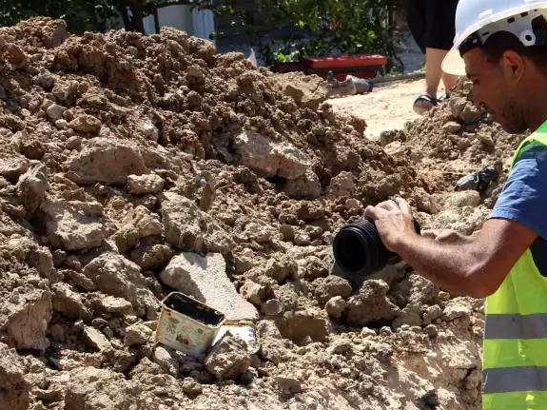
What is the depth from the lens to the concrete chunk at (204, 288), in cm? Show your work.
Edges: (167, 264), (258, 318)
Real span across the line of sight ≈ 38.8 cm
Span in pixels = sqrt((258 - 167)^2 + (318 - 264)^2) = 106 px
Focal length ≈ 1210 px
Depth = focal length * real span / span in pixels = 1210 * 38.8 / 106 = 442.9 cm
